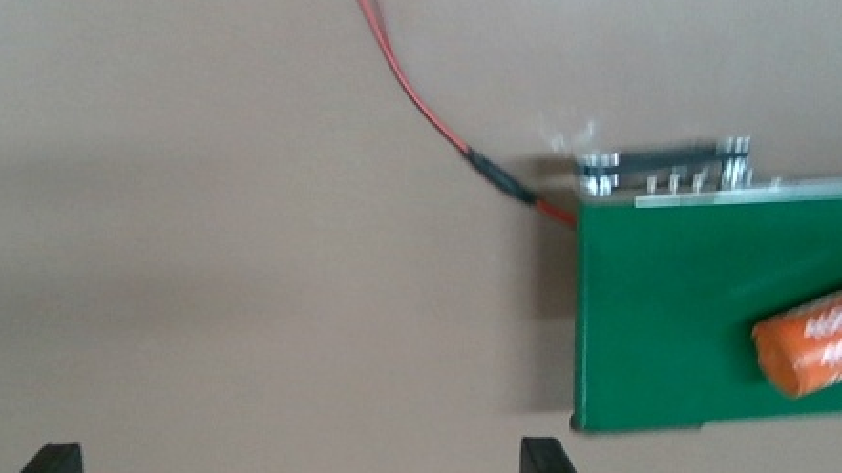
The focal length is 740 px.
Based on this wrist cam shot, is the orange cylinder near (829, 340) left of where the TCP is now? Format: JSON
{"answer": false}
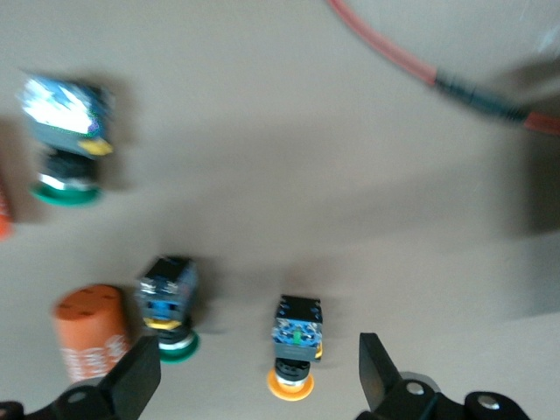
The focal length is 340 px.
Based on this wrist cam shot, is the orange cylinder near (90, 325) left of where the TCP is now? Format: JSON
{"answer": true}
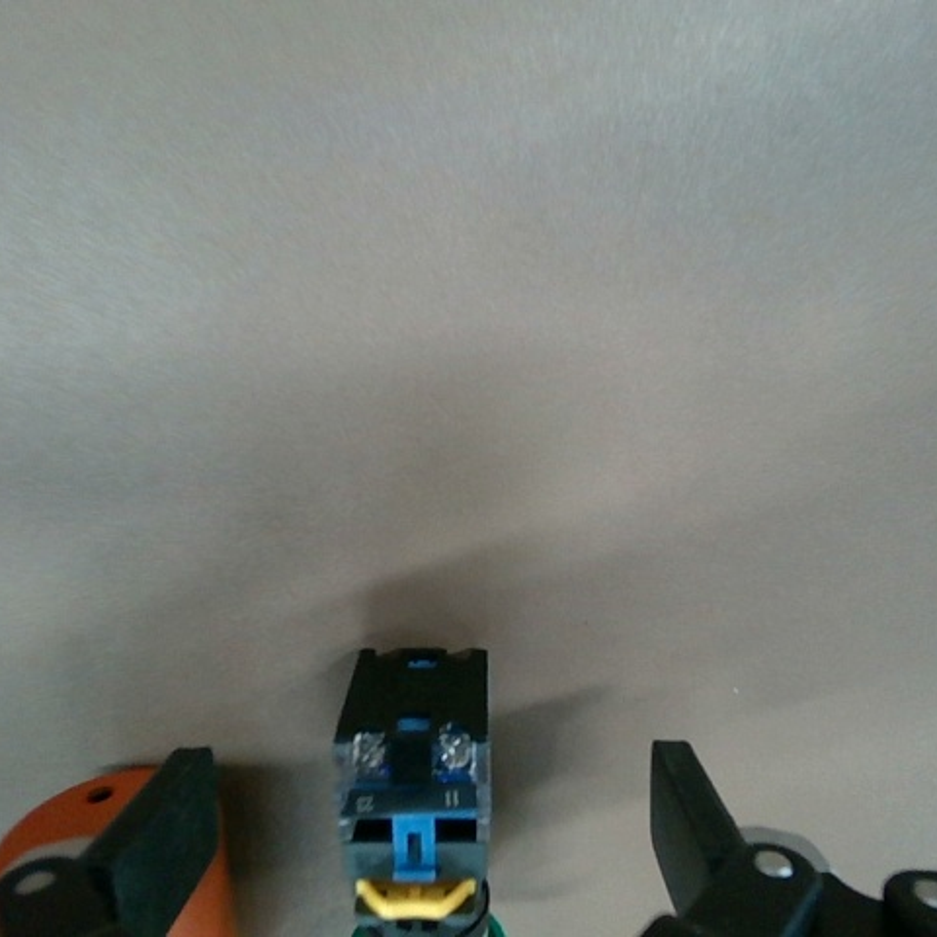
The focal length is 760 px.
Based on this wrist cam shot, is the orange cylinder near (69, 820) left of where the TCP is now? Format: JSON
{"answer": true}
